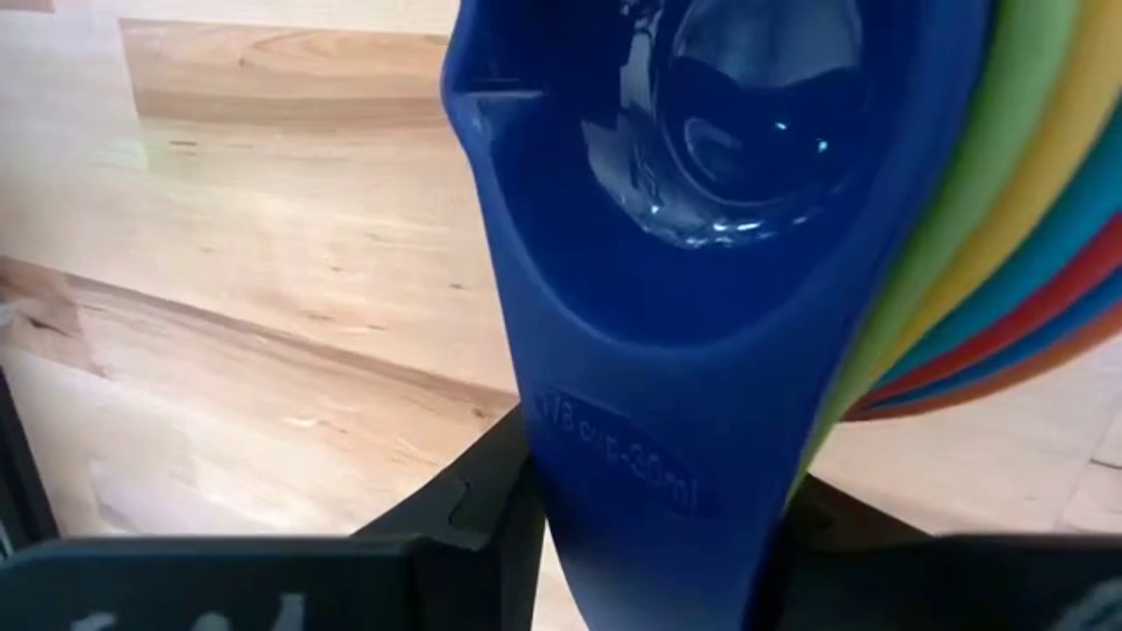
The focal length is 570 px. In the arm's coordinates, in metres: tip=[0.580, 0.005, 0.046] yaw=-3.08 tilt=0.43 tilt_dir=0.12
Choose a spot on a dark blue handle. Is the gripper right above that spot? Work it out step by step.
Dark blue handle: at (646, 447)
Spot straight below the gripper: (610, 414)
Error right in the picture: about 0.015 m
Error up in the picture: about 0.018 m (as if seen from straight overhead; perspective puts the point's pixel below the landing spot)
Picture right, in the arm's axes = (cos(yaw), sin(yaw)) = (cos(-3.08), sin(-3.08)) = (-0.998, -0.062)
Picture up, in the arm's axes = (-sin(yaw), cos(yaw)) = (0.062, -0.998)
Move = error right * picture right + error up * picture up = 0.015 * (-0.998, -0.062) + 0.018 * (0.062, -0.998) = (-0.014, -0.019) m
New position = tip + move = (0.580, 0.005) + (-0.014, -0.019) = (0.566, -0.014) m
Distance to move = sqrt((-0.014)^2 + (-0.019)^2) = 0.024 m
Lined up (within 0.02 m)? 0.024 >= 0.02, so no
